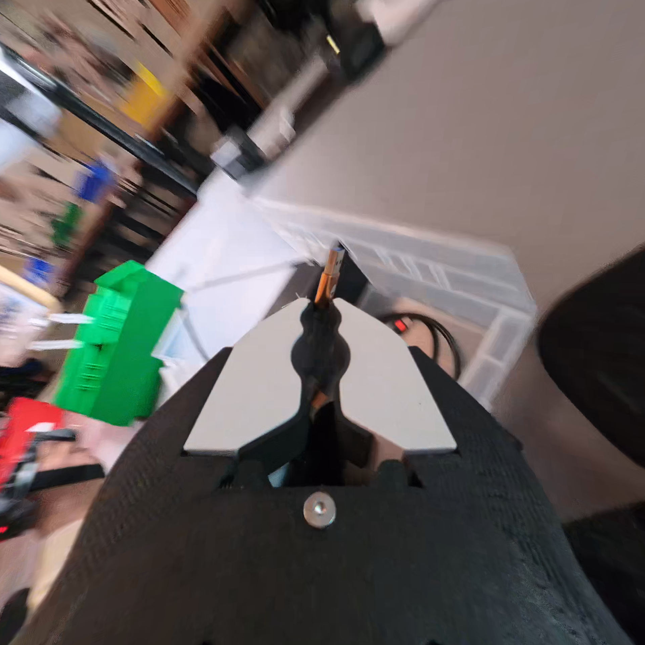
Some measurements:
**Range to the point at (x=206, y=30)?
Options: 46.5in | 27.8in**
46.5in

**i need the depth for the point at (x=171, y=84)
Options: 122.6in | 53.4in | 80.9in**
53.4in

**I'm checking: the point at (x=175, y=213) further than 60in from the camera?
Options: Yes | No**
Yes

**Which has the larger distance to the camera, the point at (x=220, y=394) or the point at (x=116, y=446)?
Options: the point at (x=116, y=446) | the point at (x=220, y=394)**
the point at (x=116, y=446)

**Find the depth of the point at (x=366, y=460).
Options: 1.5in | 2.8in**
2.8in

